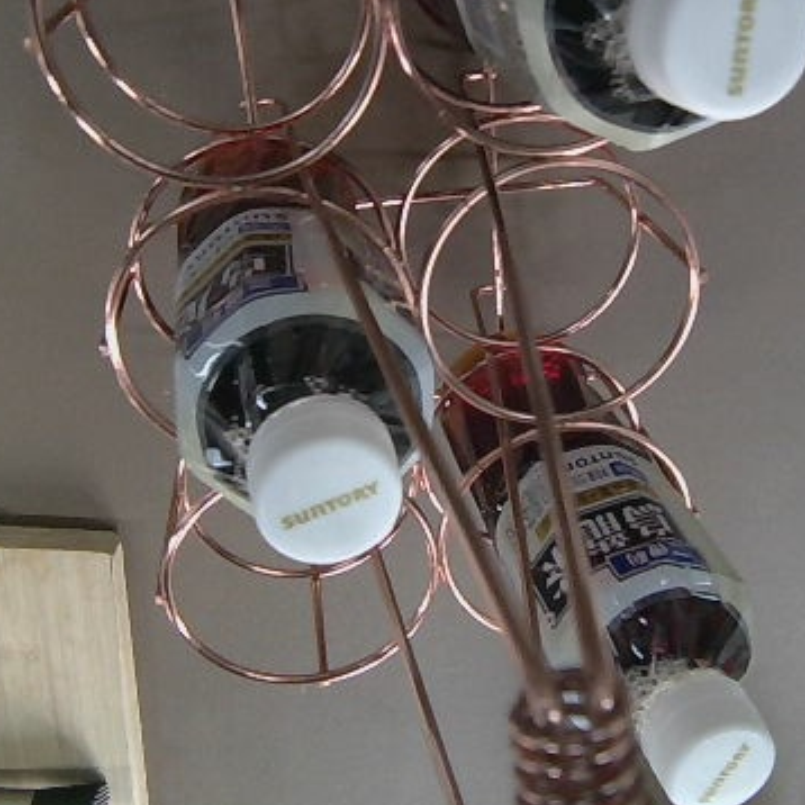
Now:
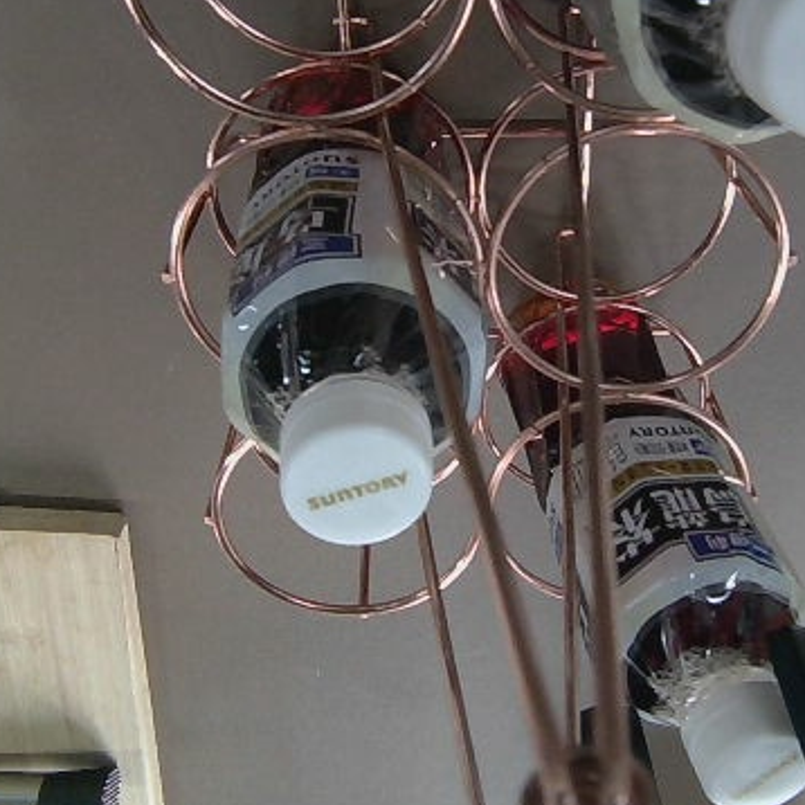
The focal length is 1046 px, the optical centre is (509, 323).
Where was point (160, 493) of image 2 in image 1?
[153, 513]
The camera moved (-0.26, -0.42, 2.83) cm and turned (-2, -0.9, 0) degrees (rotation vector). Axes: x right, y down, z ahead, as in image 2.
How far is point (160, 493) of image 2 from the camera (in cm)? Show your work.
In image 1: (153, 513)
Lens distortion: small
With the camera's turn undone = (153, 513) rotated by (2, 0.9, 0) degrees = (173, 475)
Disparity in y = 475 - 493 = -18 px
Pixels from centre = 475 - 323 = 152 px
Depth = (focal length * move down - pixels from centre * move ahead) / disparity = (1046 * (-0.42) - 152 * 2.83) / (-18) = (-439.32 - 430.16) / (-18) = -869.48 / (-18) = 48.3 cm
